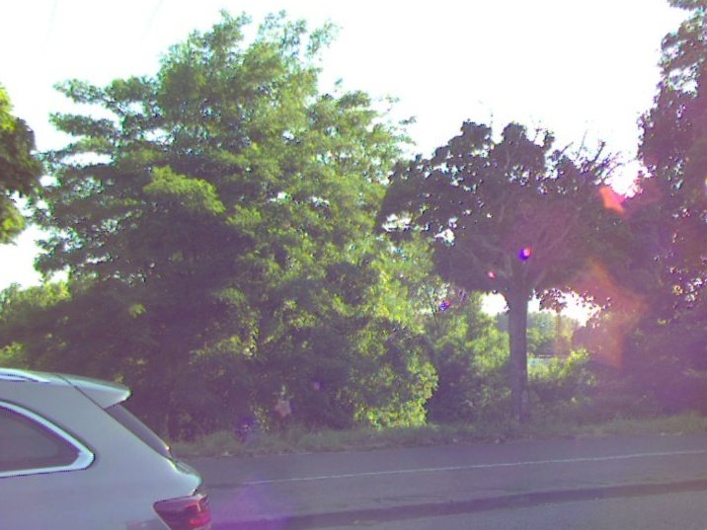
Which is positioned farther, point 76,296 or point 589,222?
point 76,296

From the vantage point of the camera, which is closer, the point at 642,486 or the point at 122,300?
the point at 642,486

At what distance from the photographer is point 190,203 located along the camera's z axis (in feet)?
81.1

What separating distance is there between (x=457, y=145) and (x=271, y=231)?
1090 cm

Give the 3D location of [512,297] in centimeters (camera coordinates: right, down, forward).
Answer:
(238, 48, 1469)

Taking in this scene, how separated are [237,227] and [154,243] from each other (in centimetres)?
324

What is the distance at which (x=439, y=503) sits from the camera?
8966 mm

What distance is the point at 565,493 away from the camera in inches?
388

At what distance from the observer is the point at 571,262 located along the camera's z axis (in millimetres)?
14809

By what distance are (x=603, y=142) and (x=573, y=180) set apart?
681mm

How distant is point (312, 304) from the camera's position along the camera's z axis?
30467 mm

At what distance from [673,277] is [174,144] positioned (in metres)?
23.0

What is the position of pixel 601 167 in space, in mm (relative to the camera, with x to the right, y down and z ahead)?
(3696, -1385, 14778)

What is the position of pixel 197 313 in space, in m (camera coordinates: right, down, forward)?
(-4.25, 1.28, 26.72)

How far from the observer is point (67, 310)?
26.1 metres

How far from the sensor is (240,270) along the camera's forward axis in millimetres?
26263

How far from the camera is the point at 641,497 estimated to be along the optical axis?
9.74 meters

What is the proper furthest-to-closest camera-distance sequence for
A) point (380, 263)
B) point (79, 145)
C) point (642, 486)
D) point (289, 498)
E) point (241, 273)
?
point (380, 263)
point (79, 145)
point (241, 273)
point (642, 486)
point (289, 498)

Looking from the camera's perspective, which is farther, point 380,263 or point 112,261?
point 380,263

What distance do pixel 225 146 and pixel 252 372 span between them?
5.73 meters

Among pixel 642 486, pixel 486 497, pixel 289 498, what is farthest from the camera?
pixel 642 486

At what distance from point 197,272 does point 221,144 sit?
3.78m

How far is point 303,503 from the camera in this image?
27.5 feet
